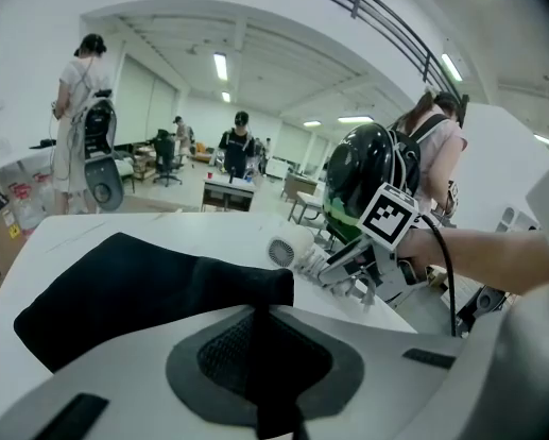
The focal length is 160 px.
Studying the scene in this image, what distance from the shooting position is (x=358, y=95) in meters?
2.56

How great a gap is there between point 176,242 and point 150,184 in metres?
3.46

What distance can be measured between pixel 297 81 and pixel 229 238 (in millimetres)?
3905

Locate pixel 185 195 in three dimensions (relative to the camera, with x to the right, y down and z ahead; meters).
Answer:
(-1.701, -0.494, 2.804)

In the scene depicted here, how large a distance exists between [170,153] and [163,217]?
3254 millimetres

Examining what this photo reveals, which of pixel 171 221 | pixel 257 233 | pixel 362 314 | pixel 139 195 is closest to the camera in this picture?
pixel 362 314

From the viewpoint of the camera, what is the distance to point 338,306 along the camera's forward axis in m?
0.28

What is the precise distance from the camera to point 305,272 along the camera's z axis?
1.111 ft

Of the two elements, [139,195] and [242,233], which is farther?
[139,195]

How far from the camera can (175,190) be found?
284.3cm

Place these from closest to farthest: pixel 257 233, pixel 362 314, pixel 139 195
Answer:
pixel 362 314, pixel 257 233, pixel 139 195

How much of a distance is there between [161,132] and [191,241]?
3.38 meters

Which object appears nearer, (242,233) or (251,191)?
(242,233)

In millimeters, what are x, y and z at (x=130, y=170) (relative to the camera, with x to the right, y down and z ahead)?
(-2340, -843, 2000)

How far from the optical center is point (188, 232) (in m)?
0.33

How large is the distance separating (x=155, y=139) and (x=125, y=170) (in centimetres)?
92.9

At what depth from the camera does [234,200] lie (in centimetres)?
207.6

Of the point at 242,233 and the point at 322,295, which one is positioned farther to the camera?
the point at 242,233

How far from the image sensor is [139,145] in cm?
293.0

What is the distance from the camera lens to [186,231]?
329 mm

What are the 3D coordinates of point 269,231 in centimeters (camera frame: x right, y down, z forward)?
(-1.5, 3.2, 46.4)

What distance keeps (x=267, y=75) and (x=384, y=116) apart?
2737 millimetres

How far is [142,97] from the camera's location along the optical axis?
7.884ft
